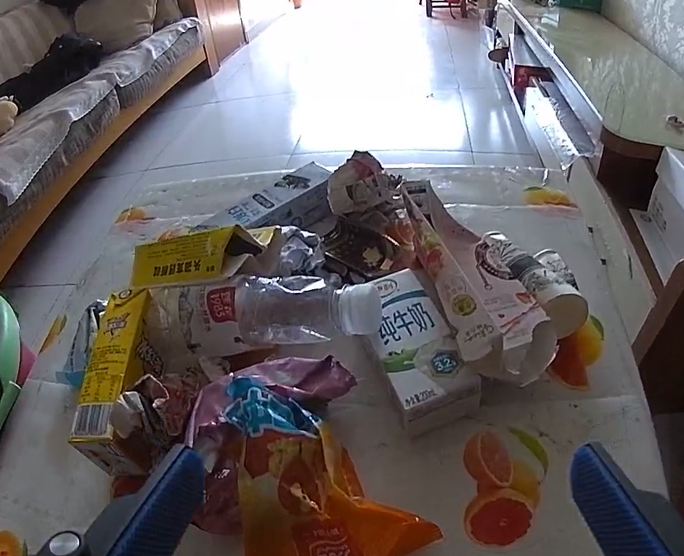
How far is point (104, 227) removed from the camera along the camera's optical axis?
1.337 m

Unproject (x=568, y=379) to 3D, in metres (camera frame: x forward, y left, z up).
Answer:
(0.283, -0.160, -0.070)

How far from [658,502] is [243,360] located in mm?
276

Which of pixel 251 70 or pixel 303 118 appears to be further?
pixel 251 70

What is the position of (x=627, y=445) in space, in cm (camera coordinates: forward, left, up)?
(23.9, -19.0, -10.9)

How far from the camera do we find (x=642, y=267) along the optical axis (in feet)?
1.935

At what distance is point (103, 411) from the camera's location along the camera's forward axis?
24.8cm

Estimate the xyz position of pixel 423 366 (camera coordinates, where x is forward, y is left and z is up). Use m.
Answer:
(0.267, -0.050, -0.054)

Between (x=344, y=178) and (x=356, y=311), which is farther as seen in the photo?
(x=344, y=178)

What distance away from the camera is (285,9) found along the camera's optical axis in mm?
3504

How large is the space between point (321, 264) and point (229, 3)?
2835 mm

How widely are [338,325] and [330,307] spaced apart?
1.3 centimetres

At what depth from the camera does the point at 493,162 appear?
1.310 meters

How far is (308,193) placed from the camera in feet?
1.383

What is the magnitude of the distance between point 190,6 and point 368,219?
2307 mm

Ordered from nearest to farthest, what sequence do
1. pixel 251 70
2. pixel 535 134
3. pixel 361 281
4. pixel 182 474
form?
pixel 182 474, pixel 361 281, pixel 535 134, pixel 251 70

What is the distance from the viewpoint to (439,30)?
2.534 m

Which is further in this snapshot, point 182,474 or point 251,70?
point 251,70

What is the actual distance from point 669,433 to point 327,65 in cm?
217.0

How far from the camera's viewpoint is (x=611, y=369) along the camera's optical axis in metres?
0.282

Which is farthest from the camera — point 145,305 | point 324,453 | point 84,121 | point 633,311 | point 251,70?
point 251,70

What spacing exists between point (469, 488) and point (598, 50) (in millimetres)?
1238

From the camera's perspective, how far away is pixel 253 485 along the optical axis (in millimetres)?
206
